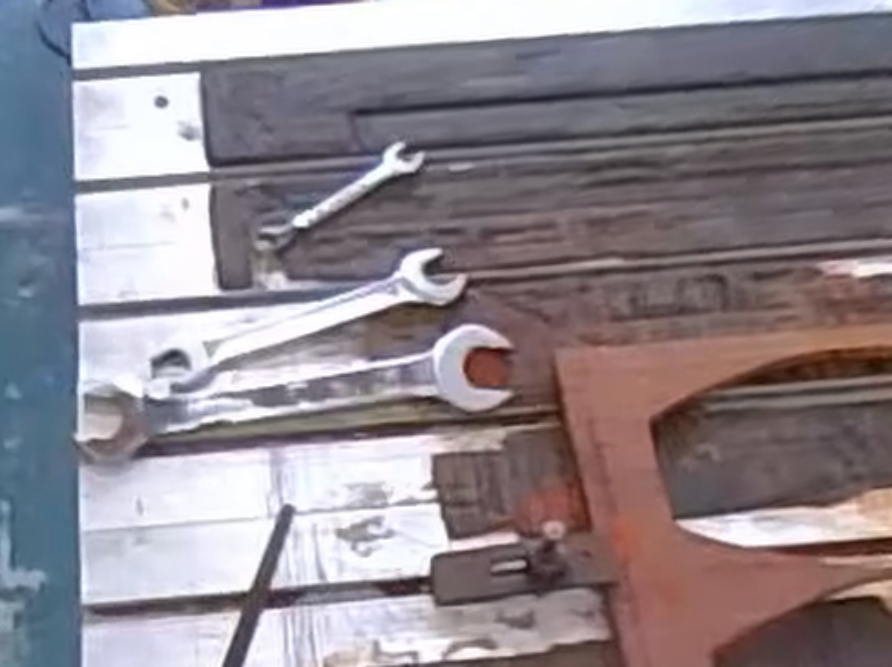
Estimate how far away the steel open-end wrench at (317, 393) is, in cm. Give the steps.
Edge pixels: (78, 410), (513, 350)
Physical span across the view ≈ 25.7 cm
Span in the image = √((513 - 78)² + (410 - 350)²) = 439 px
Focal length ≈ 1380 px
Depth = focal length · physical span / span in the image = 1380 · 25.7 / 439 = 80.8 cm
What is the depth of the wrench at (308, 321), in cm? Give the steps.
Edge pixels: (146, 381), (465, 275)
Physical span across the view ≈ 20.5 cm
Span in the image = √((465 - 146)² + (381 - 275)²) = 336 px
Depth = focal length · physical span / span in the image = 1380 · 20.5 / 336 = 84.2 cm
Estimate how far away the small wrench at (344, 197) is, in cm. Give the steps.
Edge pixels: (258, 240), (418, 151)
Physical span across the view ≈ 11.9 cm
Span in the image = √((418 - 258)² + (240 - 151)²) = 183 px
Depth = focal length · physical span / span in the image = 1380 · 11.9 / 183 = 89.7 cm
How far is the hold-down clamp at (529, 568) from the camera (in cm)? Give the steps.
Edge pixels: (429, 575), (598, 550)
Physical span across the view ≈ 9.1 cm
Span in the image = √((598 - 429)² + (575 - 550)²) = 171 px
Depth = focal length · physical span / span in the image = 1380 · 9.1 / 171 = 73.4 cm
